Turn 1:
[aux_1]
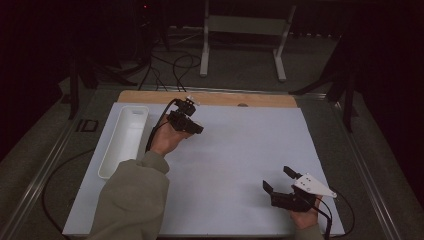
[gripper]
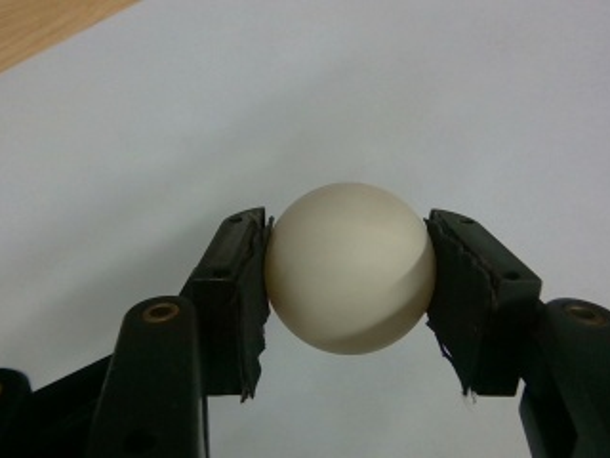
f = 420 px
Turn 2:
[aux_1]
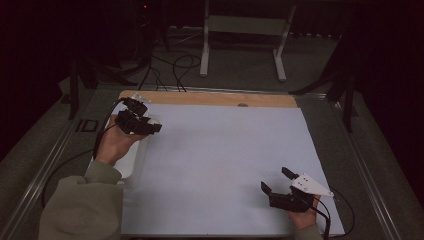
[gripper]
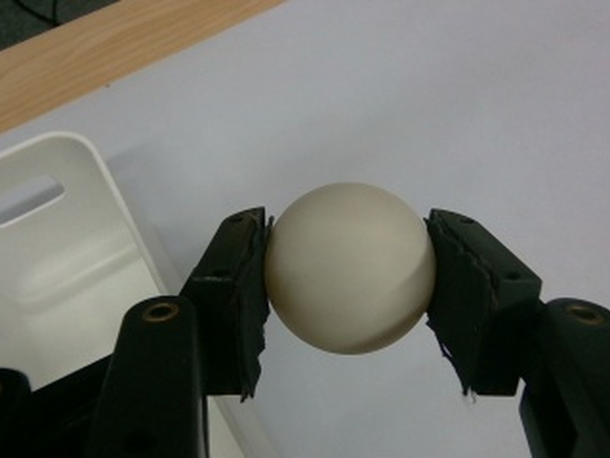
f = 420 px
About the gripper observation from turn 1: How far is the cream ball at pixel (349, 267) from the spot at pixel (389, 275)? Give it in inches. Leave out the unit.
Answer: 0.3
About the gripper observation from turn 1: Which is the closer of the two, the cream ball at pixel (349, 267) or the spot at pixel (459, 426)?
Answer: cream ball at pixel (349, 267)
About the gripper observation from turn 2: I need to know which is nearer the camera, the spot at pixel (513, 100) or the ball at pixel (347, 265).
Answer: ball at pixel (347, 265)
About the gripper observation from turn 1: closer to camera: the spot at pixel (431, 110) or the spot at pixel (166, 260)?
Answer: spot at pixel (166, 260)
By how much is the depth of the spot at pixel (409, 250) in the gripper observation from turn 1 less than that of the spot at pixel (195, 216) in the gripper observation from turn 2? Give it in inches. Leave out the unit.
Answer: 7.3
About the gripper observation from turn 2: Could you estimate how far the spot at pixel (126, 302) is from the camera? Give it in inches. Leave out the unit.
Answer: 9.9
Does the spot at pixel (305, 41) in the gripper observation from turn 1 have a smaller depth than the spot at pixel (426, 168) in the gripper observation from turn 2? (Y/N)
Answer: Y
